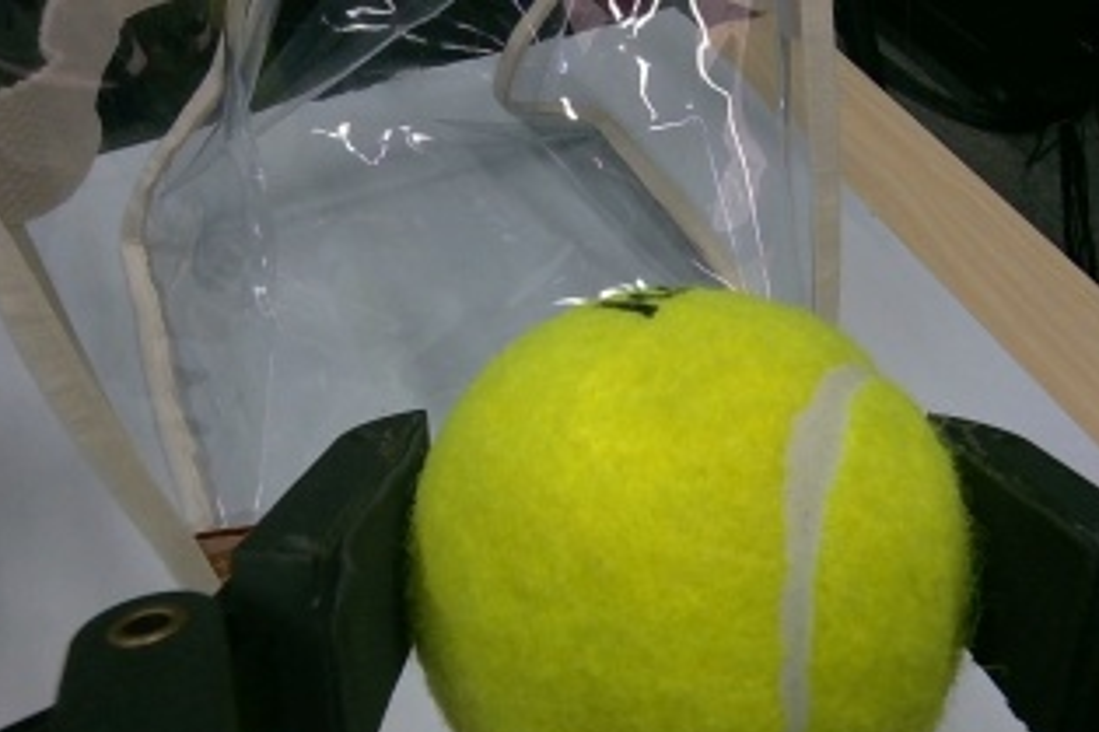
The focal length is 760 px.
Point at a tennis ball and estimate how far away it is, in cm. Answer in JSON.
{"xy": [691, 523], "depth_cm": 6.8}
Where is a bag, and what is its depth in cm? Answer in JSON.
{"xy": [288, 194], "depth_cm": 37.3}
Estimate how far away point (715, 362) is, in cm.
7.7
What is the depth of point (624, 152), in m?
0.401
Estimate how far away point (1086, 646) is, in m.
0.070
